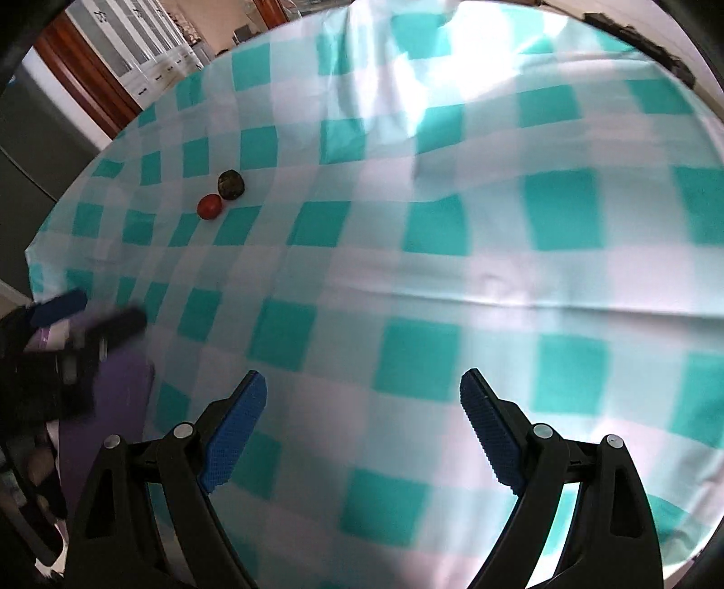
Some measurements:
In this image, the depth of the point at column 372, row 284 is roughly 21.8 cm.
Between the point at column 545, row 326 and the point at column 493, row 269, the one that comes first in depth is the point at column 545, row 326.
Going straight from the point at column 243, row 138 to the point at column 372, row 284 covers 26.0 cm.
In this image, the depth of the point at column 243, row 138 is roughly 28.7 cm.
